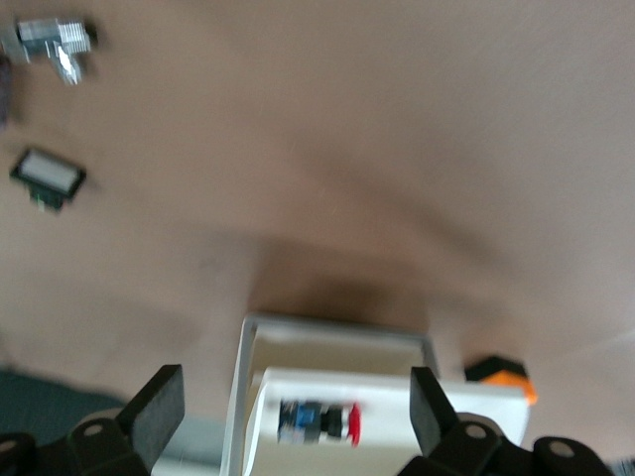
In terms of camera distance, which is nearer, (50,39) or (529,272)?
(50,39)

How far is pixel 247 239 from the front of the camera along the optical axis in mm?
433

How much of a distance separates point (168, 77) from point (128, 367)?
0.562m

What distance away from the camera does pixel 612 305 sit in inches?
20.96

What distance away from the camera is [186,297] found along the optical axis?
0.519 meters

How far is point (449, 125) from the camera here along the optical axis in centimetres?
32.8

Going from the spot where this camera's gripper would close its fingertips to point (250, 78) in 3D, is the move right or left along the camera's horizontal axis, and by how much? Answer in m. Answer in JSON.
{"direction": "left", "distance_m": 0.044}

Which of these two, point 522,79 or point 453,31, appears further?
point 522,79

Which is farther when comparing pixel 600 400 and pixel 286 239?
pixel 600 400

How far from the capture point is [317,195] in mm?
386

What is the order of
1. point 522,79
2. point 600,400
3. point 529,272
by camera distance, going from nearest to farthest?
point 522,79 < point 529,272 < point 600,400

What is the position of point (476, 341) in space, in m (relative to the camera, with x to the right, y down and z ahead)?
(0.248, 0.158, 0.608)

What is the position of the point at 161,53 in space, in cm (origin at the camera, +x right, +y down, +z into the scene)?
(-11.9, -14.1, 28.4)

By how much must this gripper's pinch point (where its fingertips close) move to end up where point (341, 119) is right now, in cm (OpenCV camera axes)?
(2.8, -16.6, 16.0)

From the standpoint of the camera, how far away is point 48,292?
1.671 feet

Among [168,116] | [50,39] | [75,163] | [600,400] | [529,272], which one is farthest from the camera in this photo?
[600,400]

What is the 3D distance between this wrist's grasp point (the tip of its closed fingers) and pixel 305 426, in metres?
0.343

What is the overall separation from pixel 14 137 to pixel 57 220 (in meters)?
0.104

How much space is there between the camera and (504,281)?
490mm

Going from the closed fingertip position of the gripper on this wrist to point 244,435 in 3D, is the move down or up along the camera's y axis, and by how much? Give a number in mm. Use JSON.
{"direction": "down", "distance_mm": 157}

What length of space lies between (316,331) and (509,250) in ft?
0.901

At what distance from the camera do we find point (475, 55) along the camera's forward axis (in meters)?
0.285

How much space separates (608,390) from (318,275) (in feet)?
2.224

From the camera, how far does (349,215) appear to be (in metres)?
0.407

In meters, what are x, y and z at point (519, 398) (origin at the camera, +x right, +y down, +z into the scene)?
(0.226, 0.177, 0.434)

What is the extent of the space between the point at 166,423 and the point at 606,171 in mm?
420

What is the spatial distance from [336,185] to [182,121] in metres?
0.151
